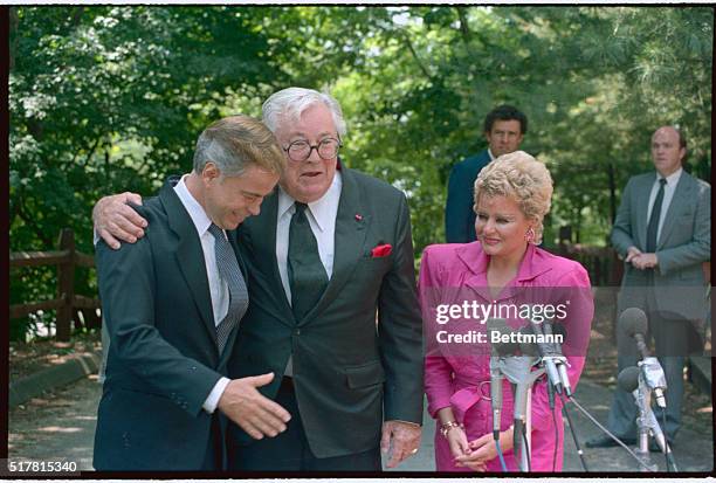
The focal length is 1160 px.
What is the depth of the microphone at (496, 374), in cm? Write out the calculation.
Edges: (497, 317), (497, 439)
Real size across the view ≈ 31.0 cm
Size in pixels = 439 - 317 = 122 px
Distance = focal length * real size / size in pixels = 1160 * 31.0 / 122 = 294.8 cm
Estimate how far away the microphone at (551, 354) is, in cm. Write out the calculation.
Edges: (546, 321), (560, 395)
Real size across the view ≈ 18.0 cm
Size in pixels = sqrt((560 - 546)^2 + (395 - 321)^2) = 75 px
Distance = focal length * real size / size in pixels = 1160 * 18.0 / 75 = 278.4 cm
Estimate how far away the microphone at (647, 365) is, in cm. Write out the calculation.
Edges: (622, 311), (648, 412)
Real size across the view ≈ 25.3 cm
Size in pixels = sqrt((648 - 622)^2 + (412 - 311)^2) = 104 px
Distance = focal length * real size / size in pixels = 1160 * 25.3 / 104 = 282.2 cm
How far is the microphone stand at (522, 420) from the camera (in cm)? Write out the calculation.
Edges: (509, 356), (530, 471)
Real size across the view ≈ 29.3 cm
Size in pixels = sqrt((530 - 509)^2 + (471 - 356)^2) = 117 px
Distance = focal length * real size / size in pixels = 1160 * 29.3 / 117 = 290.5 cm
